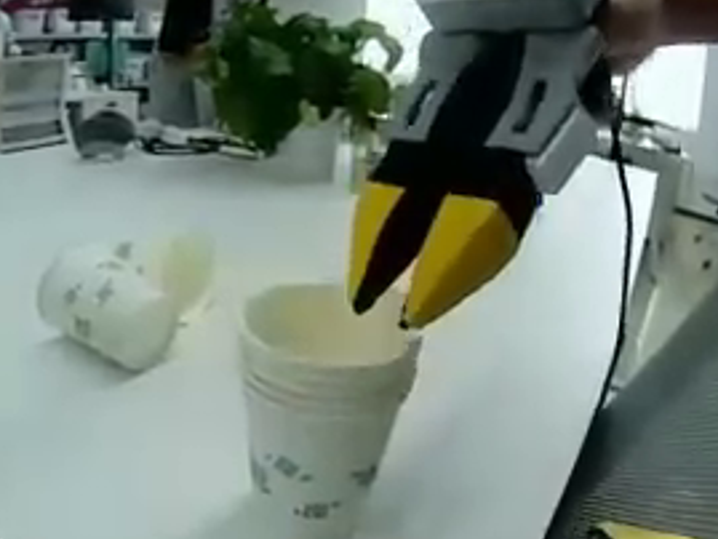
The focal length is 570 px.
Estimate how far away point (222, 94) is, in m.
0.898
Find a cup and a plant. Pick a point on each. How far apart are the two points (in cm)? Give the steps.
Cup: at (329, 372), depth ≈ 18.8 cm
Plant: at (270, 68), depth ≈ 80.4 cm
Offset in the image plane ≈ 35.0 cm
Depth offset = 80.4 − 18.8 = 61.6 cm
Total distance = √(offset in the image plane² + depth offset²) = √(35.0² + 61.6²) = 70.8 cm
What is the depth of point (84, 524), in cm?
23.4
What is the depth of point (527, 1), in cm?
18.1
